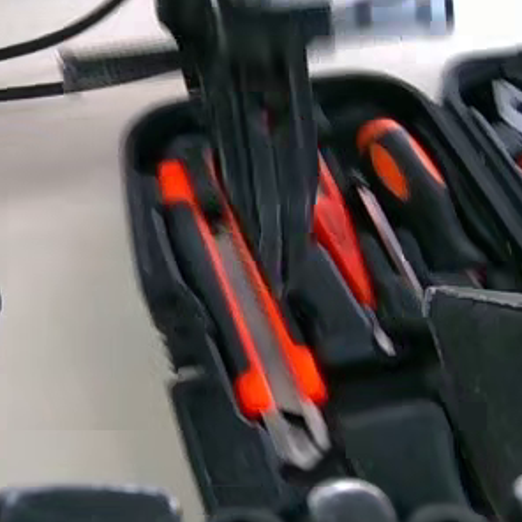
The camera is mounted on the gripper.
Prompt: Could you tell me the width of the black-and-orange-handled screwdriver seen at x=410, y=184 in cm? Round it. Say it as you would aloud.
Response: two centimetres

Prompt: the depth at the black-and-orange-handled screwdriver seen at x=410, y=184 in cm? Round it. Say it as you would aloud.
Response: twenty-seven centimetres

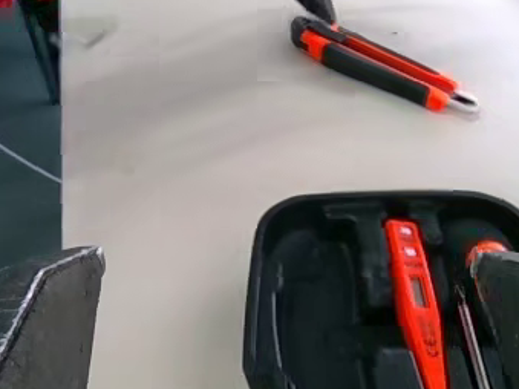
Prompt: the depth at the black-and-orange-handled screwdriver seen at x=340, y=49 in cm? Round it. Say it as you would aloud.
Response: forty-one centimetres

